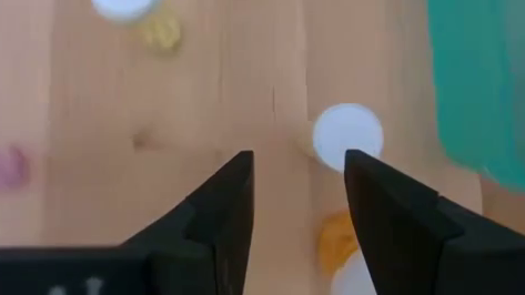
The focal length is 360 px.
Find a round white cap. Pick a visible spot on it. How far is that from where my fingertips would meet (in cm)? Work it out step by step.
Where the fingertips would meet: at (301, 170), depth ~ 10.9 cm
Round white cap: at (346, 134), depth ~ 13.3 cm
Forward = object depth - fingertip depth = 13.3 - 10.9 = 2.4 cm
Right of the fingertips ~ 1.9 cm
Down from the fingertips ~ -0.9 cm
Total distance = sqrt(forward**2 + right**2 + down**2) = sqrt(2.4**2 + 1.9**2 + (-0.9)**2) = 3.2 cm
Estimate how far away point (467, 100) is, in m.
0.20
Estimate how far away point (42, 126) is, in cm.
19.0
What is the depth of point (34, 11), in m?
0.20
